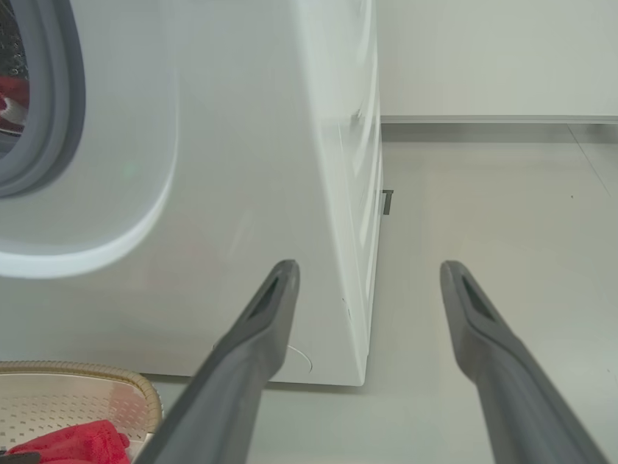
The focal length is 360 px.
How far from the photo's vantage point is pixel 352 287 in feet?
0.999

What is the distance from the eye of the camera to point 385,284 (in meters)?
0.525

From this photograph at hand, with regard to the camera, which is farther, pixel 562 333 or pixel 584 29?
pixel 584 29

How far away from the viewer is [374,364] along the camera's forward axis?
43.2cm

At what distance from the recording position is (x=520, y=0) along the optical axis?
578 mm

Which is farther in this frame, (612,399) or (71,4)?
(612,399)

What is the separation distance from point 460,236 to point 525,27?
0.402 m

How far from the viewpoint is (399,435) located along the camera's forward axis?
368mm

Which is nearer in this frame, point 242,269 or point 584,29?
point 242,269

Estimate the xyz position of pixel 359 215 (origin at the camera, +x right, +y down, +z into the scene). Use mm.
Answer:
(48, -16, 341)

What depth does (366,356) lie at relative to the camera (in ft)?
1.309

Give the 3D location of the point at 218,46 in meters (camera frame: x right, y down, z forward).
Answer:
(-0.041, -0.086, 0.173)

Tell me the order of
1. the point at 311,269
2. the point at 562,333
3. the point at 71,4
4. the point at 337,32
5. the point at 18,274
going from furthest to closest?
1. the point at 562,333
2. the point at 18,274
3. the point at 311,269
4. the point at 337,32
5. the point at 71,4

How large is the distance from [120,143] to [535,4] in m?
0.695

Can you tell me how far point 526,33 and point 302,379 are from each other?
690mm

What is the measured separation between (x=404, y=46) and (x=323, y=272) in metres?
0.587

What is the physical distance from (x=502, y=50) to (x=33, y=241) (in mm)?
755

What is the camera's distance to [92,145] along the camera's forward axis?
0.250 meters

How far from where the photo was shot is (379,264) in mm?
558

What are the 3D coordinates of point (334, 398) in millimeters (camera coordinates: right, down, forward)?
(29, 191, 411)

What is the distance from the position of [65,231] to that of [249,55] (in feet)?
0.767

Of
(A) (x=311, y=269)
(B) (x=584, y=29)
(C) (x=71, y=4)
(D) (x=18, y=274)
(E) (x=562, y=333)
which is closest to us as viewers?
(C) (x=71, y=4)

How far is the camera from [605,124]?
76.3cm
